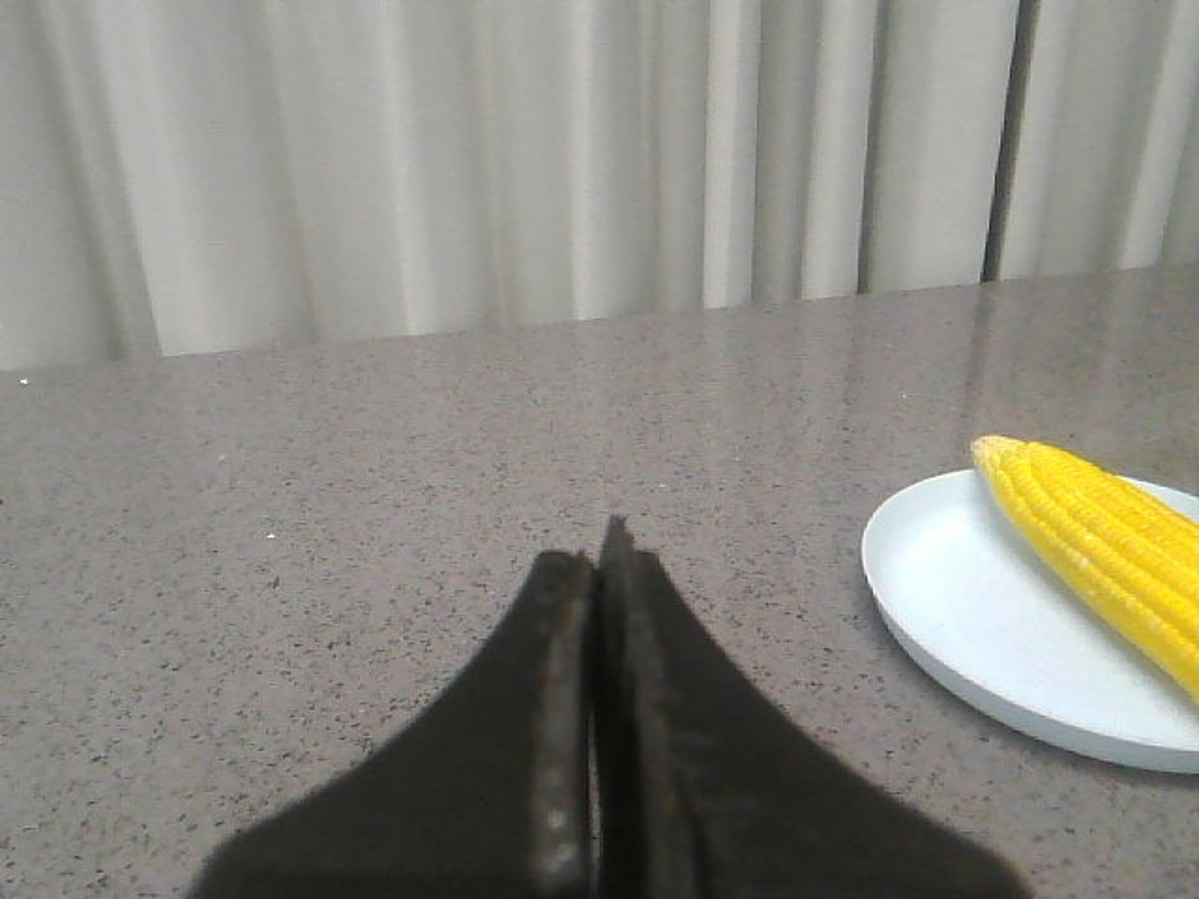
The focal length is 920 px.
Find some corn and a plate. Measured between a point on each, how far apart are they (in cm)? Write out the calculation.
Corn: at (1113, 542), depth ≈ 35.9 cm
Plate: at (971, 604), depth ≈ 38.4 cm
Difference across the image ≈ 5.4 cm
Depth difference = 38.4 − 35.9 = 2.5 cm
Distance = √(difference across the image² + depth difference²) = √(5.4² + 2.5²) = 6.0 cm
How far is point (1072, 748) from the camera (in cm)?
30.8
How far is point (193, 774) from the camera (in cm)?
31.8
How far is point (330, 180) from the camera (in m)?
0.685
